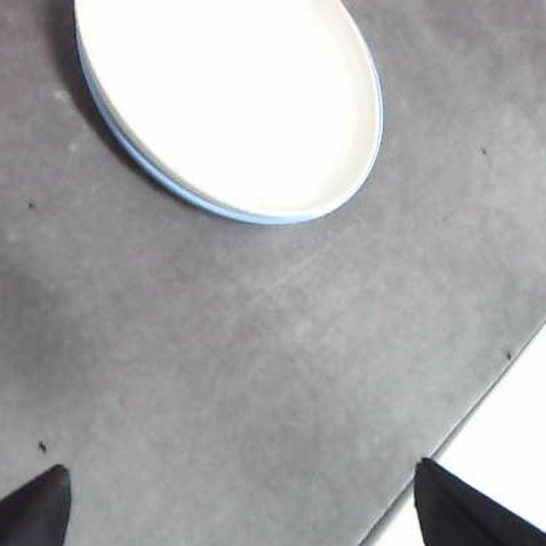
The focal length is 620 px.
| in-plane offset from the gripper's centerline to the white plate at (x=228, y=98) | 0.011 m left; 0.070 m up |
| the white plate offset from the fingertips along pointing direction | 0.312 m |
